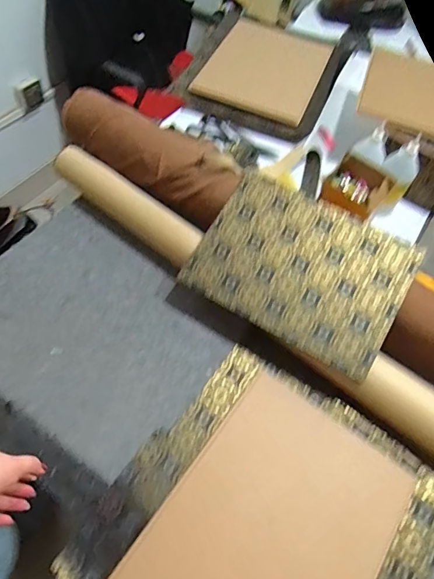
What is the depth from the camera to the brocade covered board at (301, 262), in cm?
79.4
